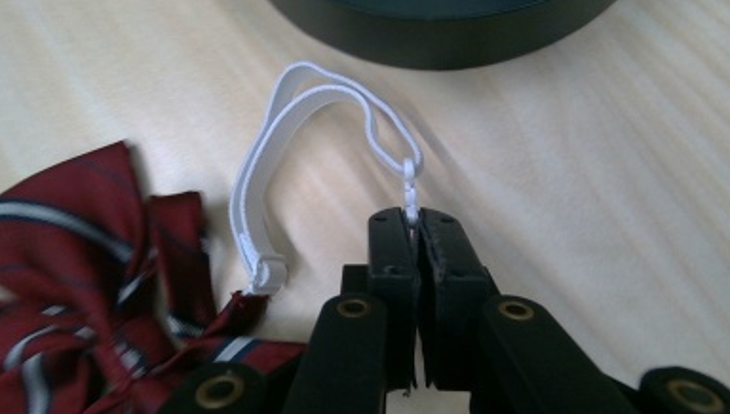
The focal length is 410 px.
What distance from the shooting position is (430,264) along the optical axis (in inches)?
3.15

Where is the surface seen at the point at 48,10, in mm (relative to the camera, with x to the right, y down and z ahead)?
(-112, -70, 147)

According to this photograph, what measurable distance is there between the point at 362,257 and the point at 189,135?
7.0 cm

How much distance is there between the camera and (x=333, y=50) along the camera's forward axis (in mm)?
134

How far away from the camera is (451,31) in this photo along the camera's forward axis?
10.7 centimetres

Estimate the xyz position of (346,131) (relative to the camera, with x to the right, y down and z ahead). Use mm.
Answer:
(-6, -24, 131)

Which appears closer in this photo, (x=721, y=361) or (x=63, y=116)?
(x=721, y=361)

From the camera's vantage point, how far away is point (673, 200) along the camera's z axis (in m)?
0.12

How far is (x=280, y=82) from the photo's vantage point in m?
0.13

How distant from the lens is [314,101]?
128 mm

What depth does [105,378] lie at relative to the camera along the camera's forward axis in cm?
12.2

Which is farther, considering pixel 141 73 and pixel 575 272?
pixel 141 73

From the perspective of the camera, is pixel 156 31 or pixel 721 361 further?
pixel 156 31

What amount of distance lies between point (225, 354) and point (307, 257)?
0.132 ft

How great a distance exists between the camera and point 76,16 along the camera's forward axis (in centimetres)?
14.5

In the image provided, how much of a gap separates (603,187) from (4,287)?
0.18 meters

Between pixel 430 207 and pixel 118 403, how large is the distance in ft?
0.35

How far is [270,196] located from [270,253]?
0.02 meters

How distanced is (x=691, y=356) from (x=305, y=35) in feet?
0.49

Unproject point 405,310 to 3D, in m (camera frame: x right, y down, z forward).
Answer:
(0.008, 0.019, 0.076)

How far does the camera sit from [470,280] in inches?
2.85
